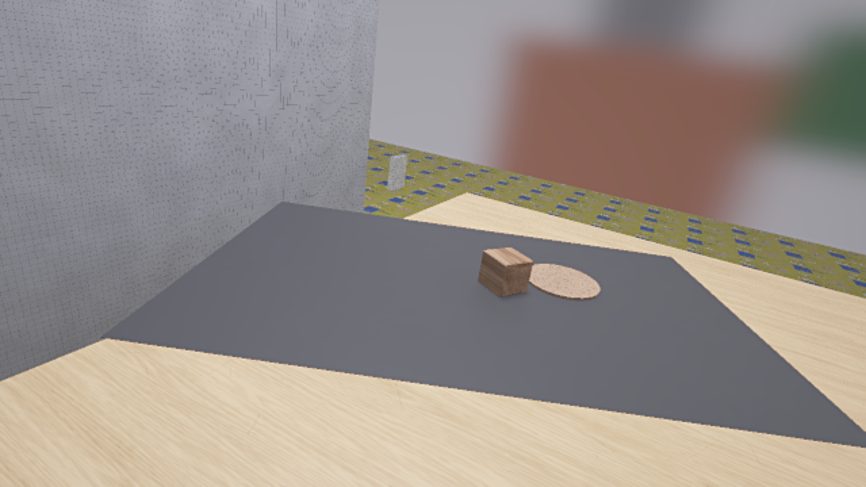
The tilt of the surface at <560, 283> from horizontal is 0°.
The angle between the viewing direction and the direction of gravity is 69°.
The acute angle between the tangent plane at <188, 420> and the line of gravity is 90°.
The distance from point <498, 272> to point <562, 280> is 116 millimetres.
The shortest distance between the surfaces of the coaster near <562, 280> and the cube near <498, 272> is 21 millimetres.
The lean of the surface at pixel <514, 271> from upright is 1°.
